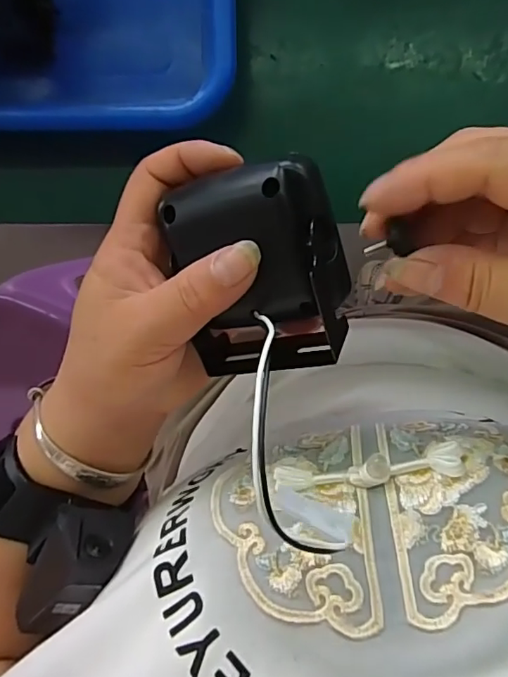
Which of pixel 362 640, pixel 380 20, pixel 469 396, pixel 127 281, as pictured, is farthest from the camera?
pixel 469 396

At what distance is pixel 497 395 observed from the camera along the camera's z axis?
0.320m

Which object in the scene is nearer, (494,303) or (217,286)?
(494,303)

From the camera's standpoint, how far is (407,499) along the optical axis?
0.685ft

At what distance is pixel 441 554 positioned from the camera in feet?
0.626

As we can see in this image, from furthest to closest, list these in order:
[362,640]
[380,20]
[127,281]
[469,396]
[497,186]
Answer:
[469,396], [380,20], [127,281], [362,640], [497,186]

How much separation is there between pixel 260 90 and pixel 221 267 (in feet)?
0.385

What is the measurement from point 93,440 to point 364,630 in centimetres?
13.3

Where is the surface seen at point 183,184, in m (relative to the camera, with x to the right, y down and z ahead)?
(-0.029, -0.065, 0.216)

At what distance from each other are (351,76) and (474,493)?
0.657 ft

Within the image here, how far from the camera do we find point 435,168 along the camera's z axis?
15.3 centimetres

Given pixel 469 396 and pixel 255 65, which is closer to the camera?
pixel 255 65

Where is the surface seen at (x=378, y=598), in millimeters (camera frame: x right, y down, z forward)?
(44, 90, 188)

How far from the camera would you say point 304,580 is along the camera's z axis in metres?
0.193

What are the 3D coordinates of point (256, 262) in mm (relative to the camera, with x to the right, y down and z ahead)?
(1, -29, 193)

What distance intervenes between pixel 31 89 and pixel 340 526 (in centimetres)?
25.0

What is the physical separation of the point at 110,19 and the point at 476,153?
0.209m

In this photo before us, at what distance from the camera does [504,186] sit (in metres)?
0.147

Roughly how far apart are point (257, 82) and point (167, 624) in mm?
238

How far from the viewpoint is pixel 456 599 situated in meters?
0.180

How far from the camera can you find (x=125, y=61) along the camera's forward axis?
0.260 m

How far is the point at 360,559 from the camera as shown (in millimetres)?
197

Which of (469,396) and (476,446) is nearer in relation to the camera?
(476,446)
